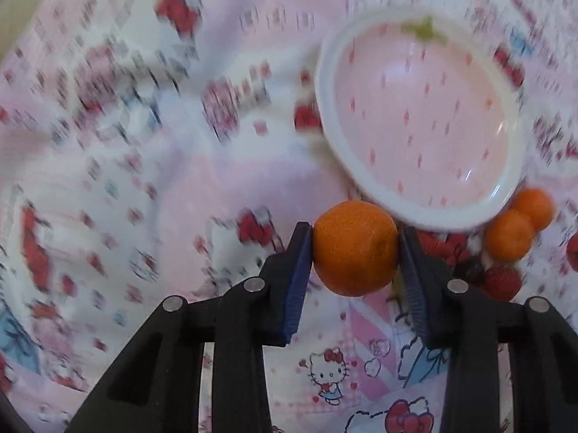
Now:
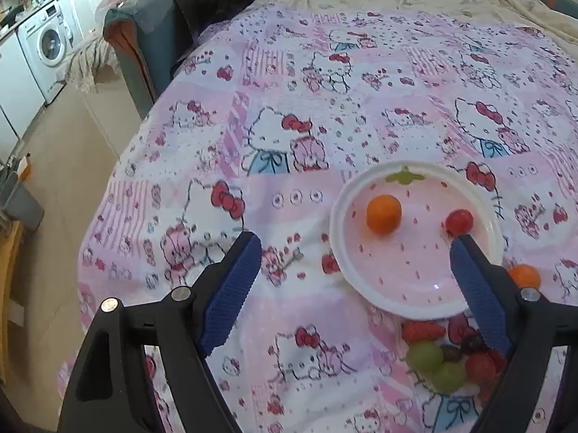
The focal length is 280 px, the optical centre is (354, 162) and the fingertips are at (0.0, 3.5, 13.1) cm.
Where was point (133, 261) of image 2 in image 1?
[41, 105]
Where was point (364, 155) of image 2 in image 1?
out of view
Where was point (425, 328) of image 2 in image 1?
[419, 239]
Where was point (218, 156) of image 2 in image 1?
out of view
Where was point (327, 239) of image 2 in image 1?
[310, 82]
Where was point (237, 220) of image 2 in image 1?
[184, 38]
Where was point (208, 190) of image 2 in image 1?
out of view
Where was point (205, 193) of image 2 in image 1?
out of view
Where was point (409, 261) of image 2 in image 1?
[413, 138]
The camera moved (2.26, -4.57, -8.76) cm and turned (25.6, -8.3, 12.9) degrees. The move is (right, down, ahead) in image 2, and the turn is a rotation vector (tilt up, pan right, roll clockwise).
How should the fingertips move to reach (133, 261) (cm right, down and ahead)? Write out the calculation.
Match in image 1: (41, 105)
Lens distortion: too large to triangulate
Depth by eye ≈ 21.7 cm
Right of the camera ≈ -24.0 cm
Down from the camera ≈ 10.7 cm
Offset = (right, down, depth) - fingertips = (-24.0, 10.7, 21.7) - (0.0, 3.5, 13.1) = (-24.0, 7.2, 8.6) cm
If I closed now, would that point be between the fingertips? no
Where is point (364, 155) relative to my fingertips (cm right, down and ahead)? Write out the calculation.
Match in image 1: out of view, so can't triangulate
Depth by eye ≈ 36.8 cm
Right of the camera = (x - centre x) * depth / focal length = (364 - 354) * 36.8 / 280 = 1.3 cm
Down from the camera = (y - centre y) * depth / focal length = (155 - 162) * 36.8 / 280 = -0.9 cm
Offset = (right, down, depth) - fingertips = (1.3, -0.9, 36.8) - (0.0, 3.5, 13.1) = (1.3, -4.4, 23.7) cm
If I closed now, would that point be between the fingertips? no
